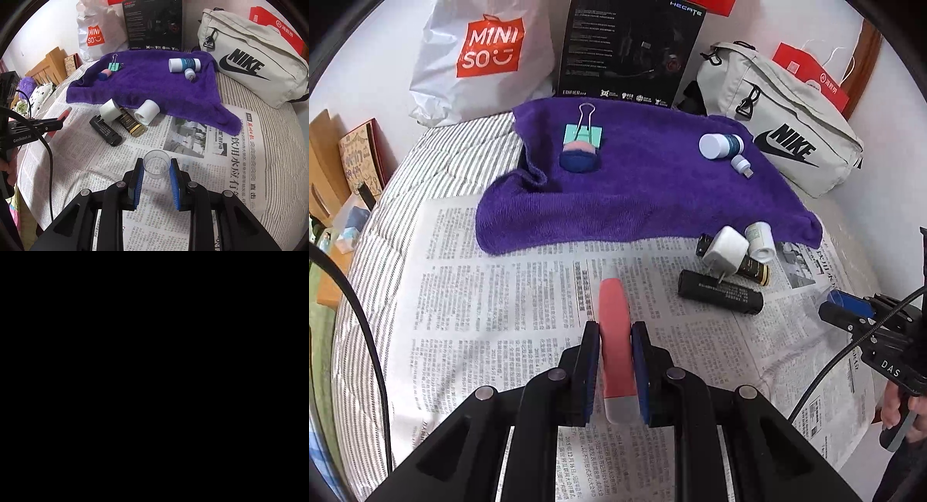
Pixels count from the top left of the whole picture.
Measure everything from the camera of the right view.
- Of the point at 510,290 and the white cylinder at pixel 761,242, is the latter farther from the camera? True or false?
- true
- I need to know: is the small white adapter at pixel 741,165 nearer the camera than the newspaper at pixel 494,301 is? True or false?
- false
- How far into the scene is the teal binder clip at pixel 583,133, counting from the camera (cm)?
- 23.7 cm
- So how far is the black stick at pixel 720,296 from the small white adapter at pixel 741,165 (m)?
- 0.215 m
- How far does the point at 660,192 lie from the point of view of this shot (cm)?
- 22.6 cm
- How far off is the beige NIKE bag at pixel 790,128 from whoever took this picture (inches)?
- 10.7 in
